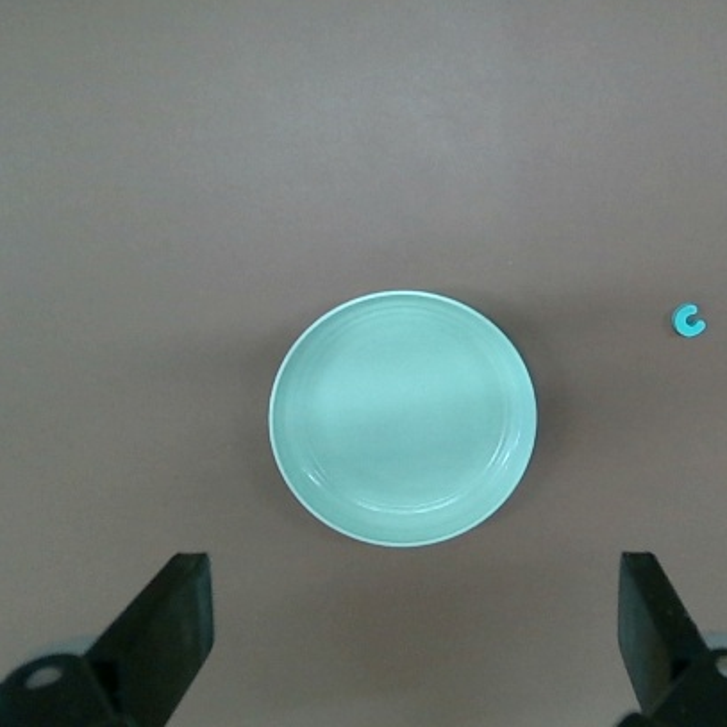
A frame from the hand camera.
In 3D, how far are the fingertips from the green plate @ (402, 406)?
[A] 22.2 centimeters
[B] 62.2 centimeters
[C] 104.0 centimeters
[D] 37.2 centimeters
D
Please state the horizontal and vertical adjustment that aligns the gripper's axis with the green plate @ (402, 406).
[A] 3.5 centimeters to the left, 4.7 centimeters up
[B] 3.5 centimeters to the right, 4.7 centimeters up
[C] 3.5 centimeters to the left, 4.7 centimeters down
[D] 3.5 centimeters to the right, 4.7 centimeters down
C
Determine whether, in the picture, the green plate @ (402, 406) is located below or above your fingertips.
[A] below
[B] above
B
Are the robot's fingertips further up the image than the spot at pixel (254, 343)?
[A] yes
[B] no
B
